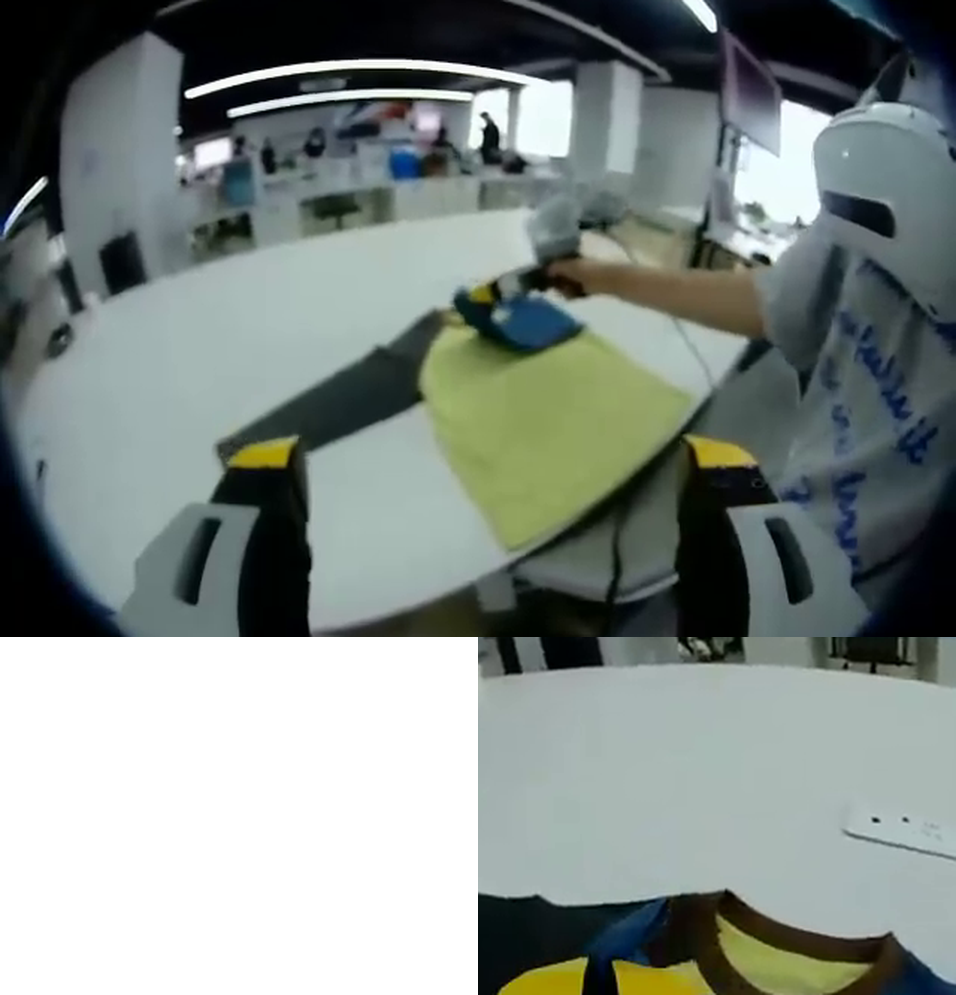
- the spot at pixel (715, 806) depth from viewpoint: 15 inches
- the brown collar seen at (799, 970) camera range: 9 inches
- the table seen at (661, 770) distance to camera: 18 inches
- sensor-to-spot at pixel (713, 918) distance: 10 inches
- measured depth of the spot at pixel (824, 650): 95 inches
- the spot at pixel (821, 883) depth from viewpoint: 11 inches
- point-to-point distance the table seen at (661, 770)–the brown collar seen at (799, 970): 12 inches
